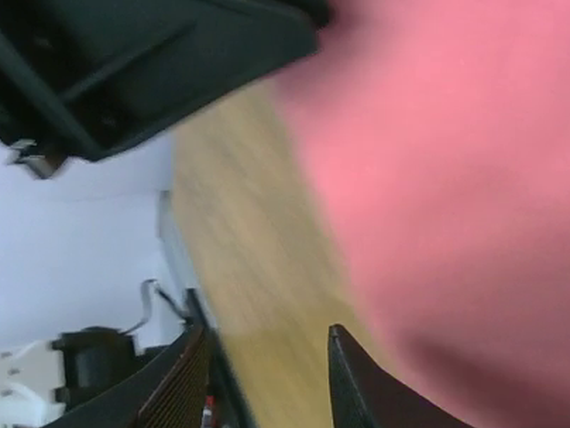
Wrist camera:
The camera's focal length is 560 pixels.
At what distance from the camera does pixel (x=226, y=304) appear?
The depth is 49.2 cm.
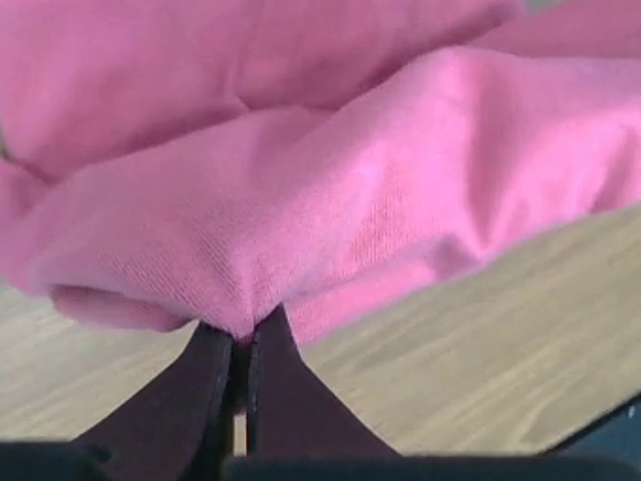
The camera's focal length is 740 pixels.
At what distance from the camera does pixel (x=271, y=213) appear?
The depth is 13.6 cm.
